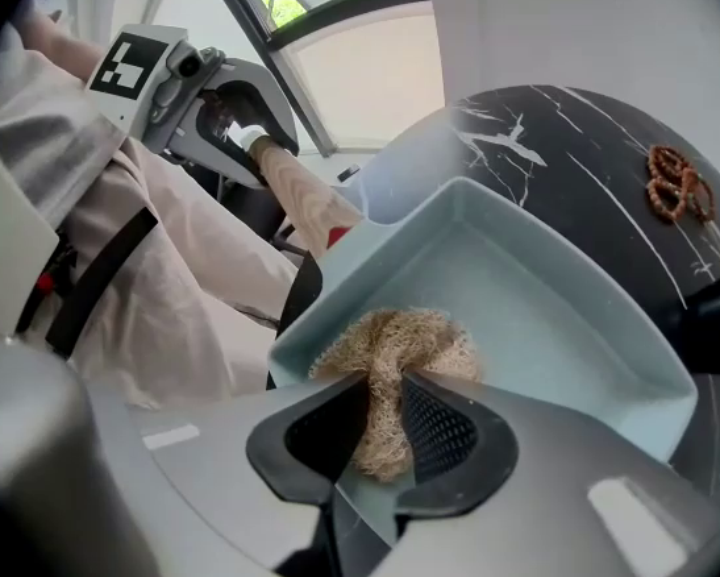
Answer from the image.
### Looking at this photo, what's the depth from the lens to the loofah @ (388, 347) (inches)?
4.6

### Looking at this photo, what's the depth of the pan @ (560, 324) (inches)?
3.3

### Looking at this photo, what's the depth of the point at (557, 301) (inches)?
3.5

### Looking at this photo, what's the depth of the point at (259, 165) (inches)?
5.6

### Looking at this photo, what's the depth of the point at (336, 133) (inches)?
44.2

